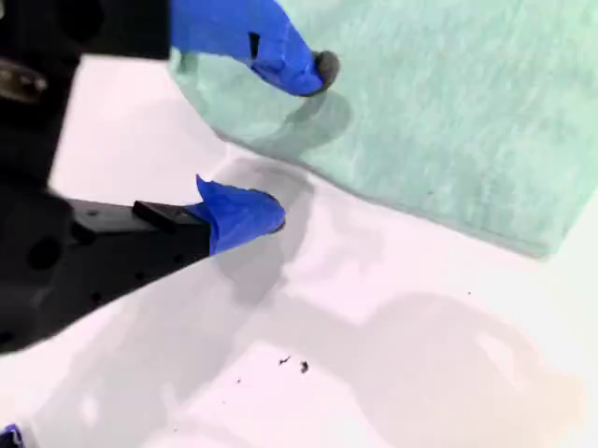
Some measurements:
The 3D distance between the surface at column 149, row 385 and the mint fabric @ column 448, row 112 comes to 16.3 centimetres.
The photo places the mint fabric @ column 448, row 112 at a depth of 14.3 centimetres.
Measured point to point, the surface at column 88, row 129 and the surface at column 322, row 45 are 12.9 centimetres apart.
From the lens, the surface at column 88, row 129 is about 20.9 centimetres away.
